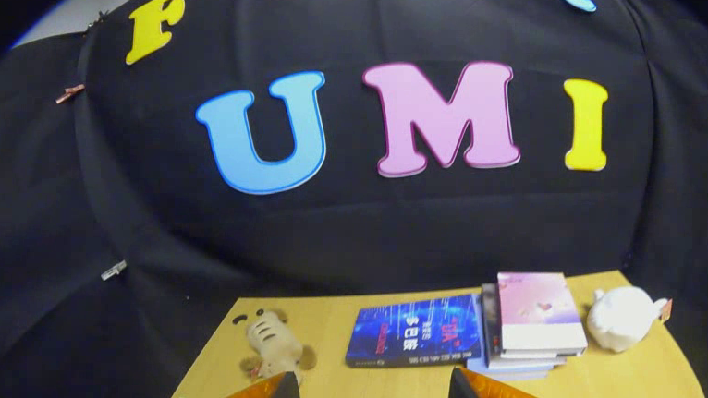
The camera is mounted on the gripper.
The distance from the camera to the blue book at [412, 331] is 53.9 centimeters.
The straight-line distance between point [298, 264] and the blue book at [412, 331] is 42.3 centimeters.
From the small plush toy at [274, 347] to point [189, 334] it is 64.0 centimeters.
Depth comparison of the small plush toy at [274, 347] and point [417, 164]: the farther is point [417, 164].
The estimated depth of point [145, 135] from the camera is 77.5 centimeters.
